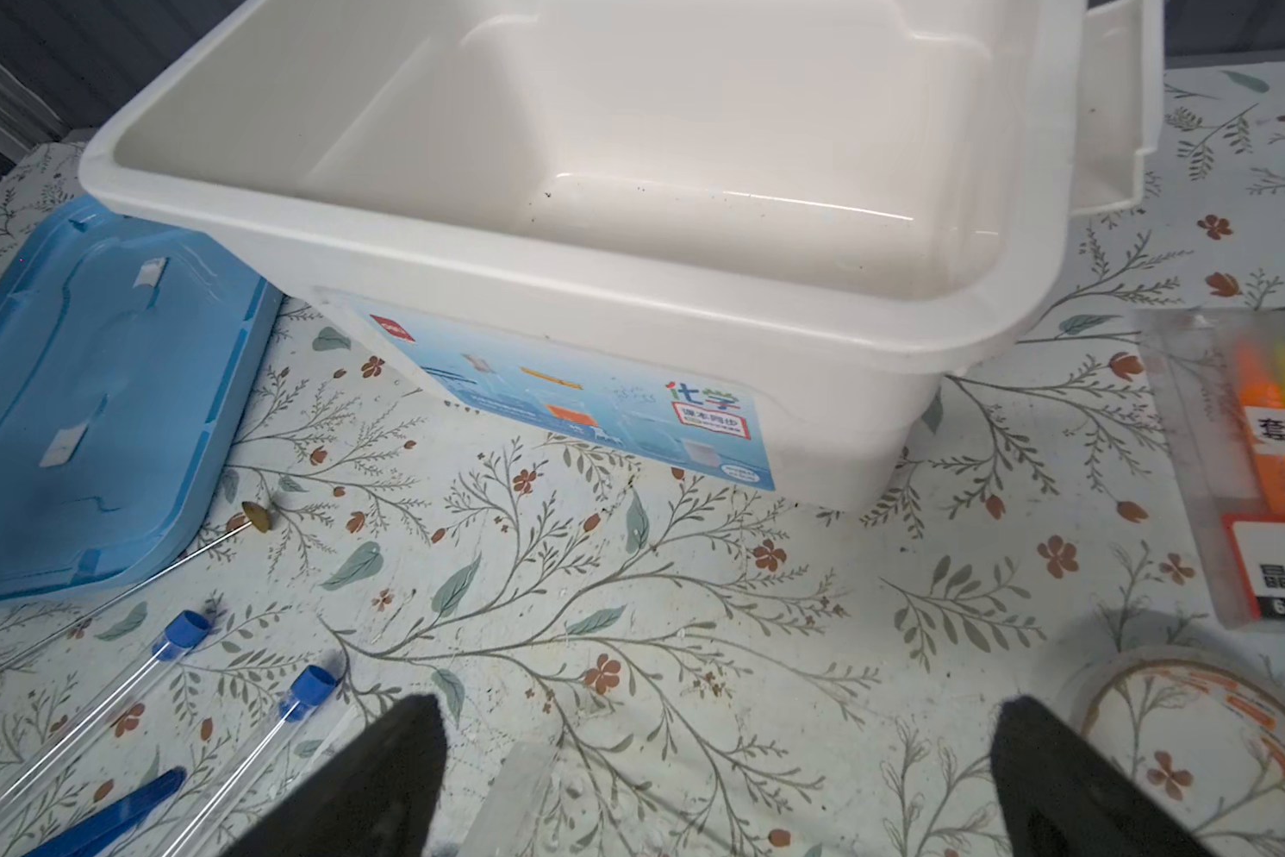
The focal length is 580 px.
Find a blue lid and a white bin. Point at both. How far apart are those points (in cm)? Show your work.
Blue lid: at (86, 395), depth ≈ 39.1 cm
White bin: at (655, 158), depth ≈ 39.1 cm
Gap across the image ≈ 41.2 cm
Depth gap = 39.1 - 39.1 = 0.0 cm
Total distance = √(gap across the image² + depth gap²) = √(41.2² + 0.0²) = 41.2 cm
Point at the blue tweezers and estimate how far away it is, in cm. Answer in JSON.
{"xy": [74, 847], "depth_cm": 25.3}
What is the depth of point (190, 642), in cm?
29.5
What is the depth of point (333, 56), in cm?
27.6
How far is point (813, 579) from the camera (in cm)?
26.7
